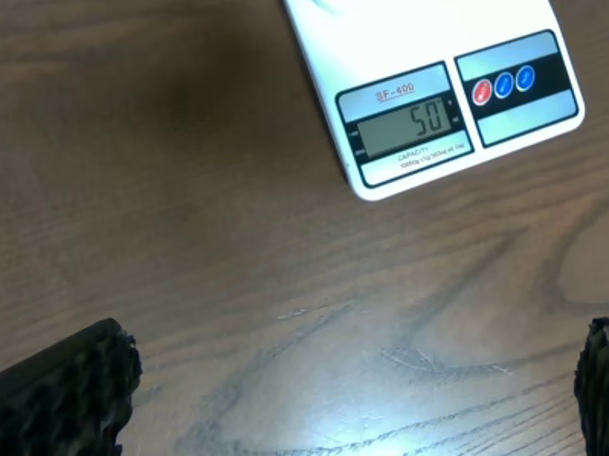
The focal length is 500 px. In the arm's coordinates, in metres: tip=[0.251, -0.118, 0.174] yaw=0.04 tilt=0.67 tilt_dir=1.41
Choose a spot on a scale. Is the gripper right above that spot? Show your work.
Scale: at (422, 77)
Where the gripper would land: (308, 306)
Gap right in the picture ≈ 0.058 m
Gap up in the picture ≈ 0.127 m
Picture right, in the arm's axes = (cos(yaw), sin(yaw)) = (cos(0.04), sin(0.04)) = (0.999, 0.040)
Picture up, in the arm's axes = (-sin(yaw), cos(yaw)) = (-0.040, 0.999)
Move = gap right * picture right + gap up * picture up = 0.058 * (0.999, 0.040) + 0.127 * (-0.040, 0.999) = (0.053, 0.129) m
New position = tip + move = (0.251, -0.118) + (0.053, 0.129) = (0.304, 0.011) m
Distance to move = sqrt(0.053^2 + 0.129^2) = 0.139 m
Lined up (within 0.02 m)? 0.139 >= 0.02, so no
